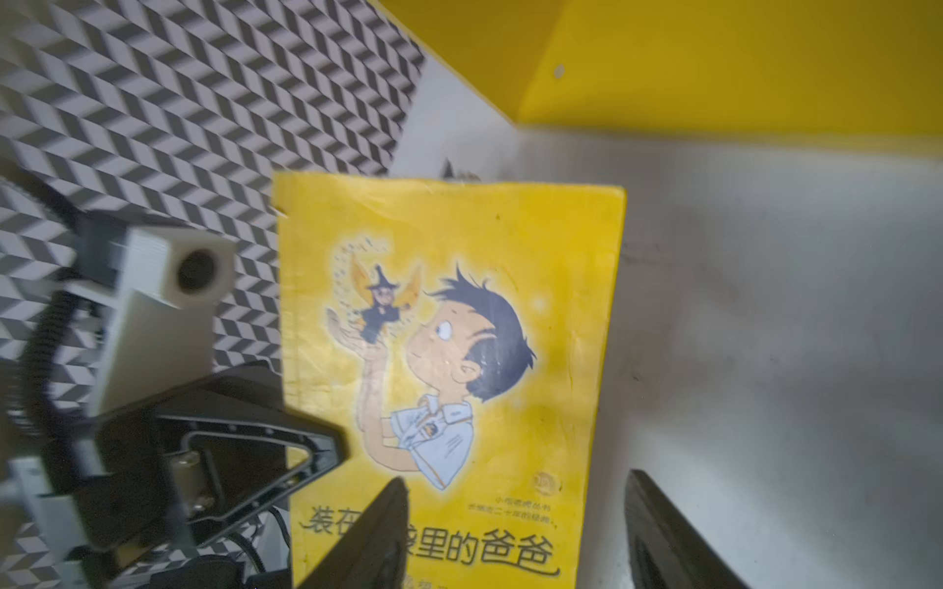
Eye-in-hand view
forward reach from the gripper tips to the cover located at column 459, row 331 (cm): 4.7
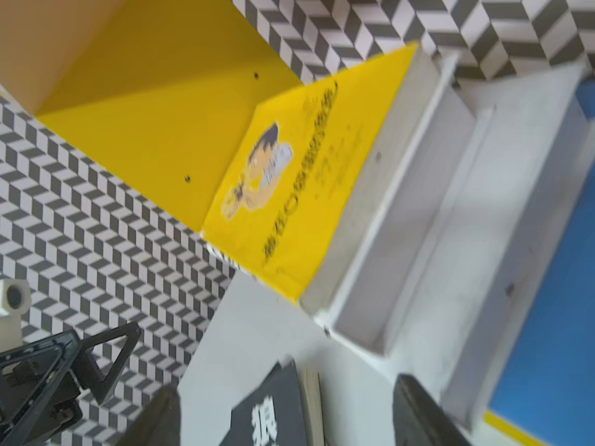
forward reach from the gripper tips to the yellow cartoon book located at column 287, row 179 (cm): 15.3
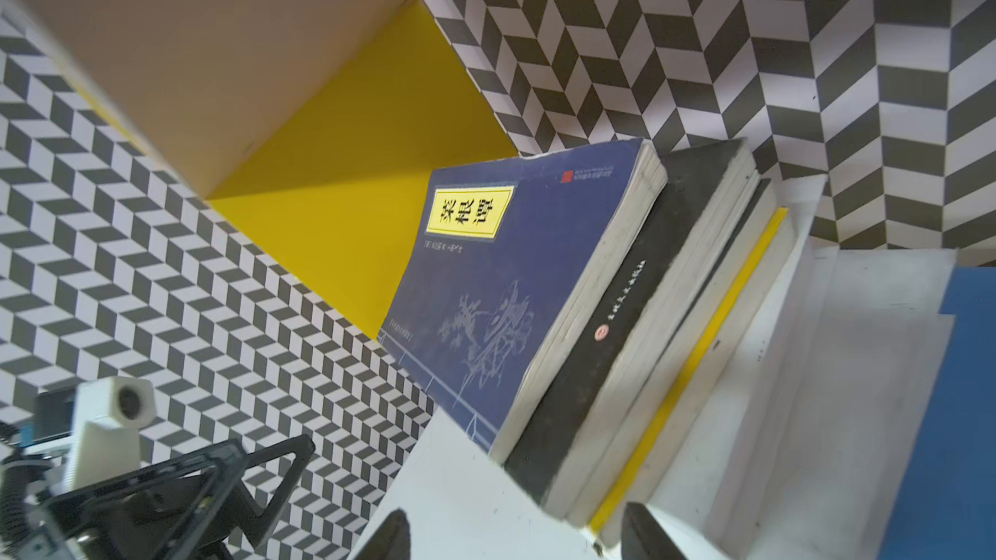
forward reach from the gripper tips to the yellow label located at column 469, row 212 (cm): 19.2
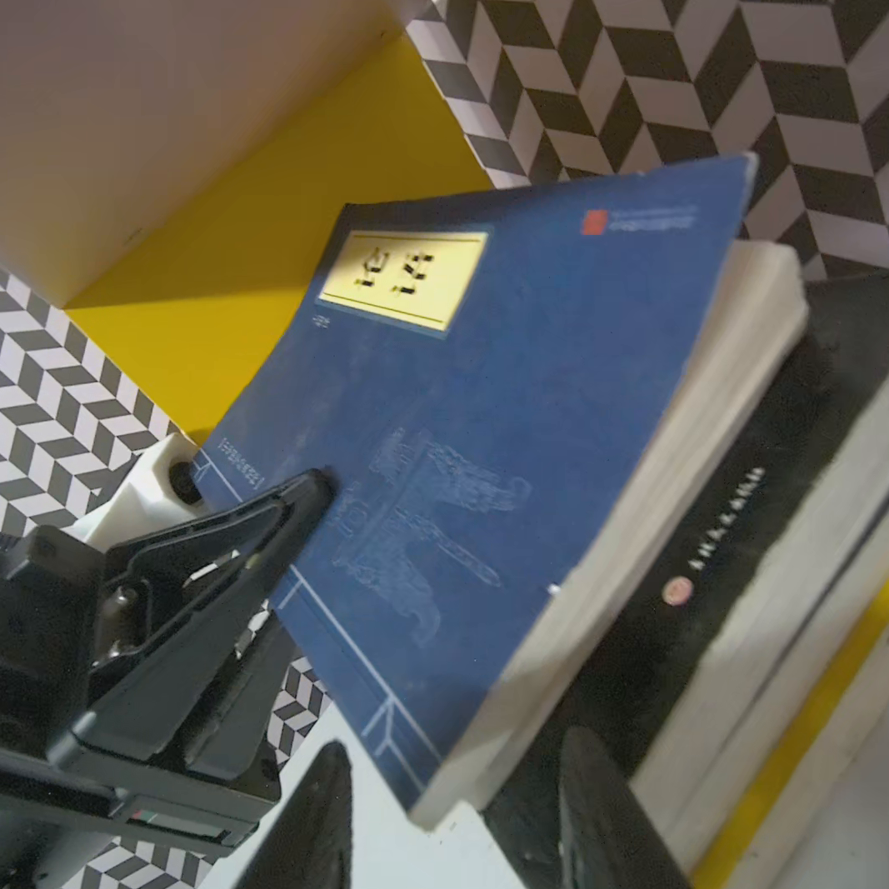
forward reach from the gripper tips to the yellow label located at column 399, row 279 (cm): 14.5
